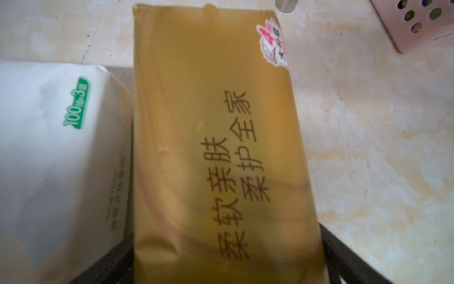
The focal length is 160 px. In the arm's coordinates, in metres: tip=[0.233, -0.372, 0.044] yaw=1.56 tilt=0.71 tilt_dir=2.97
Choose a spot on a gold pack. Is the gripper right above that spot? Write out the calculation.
Gold pack: pixel (216, 147)
Where the gripper would land: (223, 216)
Offset right in the picture ≈ -0.011 m
Offset up in the picture ≈ 0.039 m
Picture right, in the arm's axes = (cos(yaw), sin(yaw)) = (cos(1.56), sin(1.56)) = (0.011, 1.000)
Picture up, in the arm's axes = (-sin(yaw), cos(yaw)) = (-1.000, 0.011)
Move = offset right × picture right + offset up × picture up = -0.011 × (0.011, 1.000) + 0.039 × (-1.000, 0.011) = (-0.039, -0.011) m
Goal = tip + move = (0.233, -0.372) + (-0.039, -0.011) = (0.194, -0.383) m
Length of the move = √((-0.039)² + (-0.011)²) = 0.041 m
Lined up (within 0.02 m)? 0.041 ≥ 0.02, so no
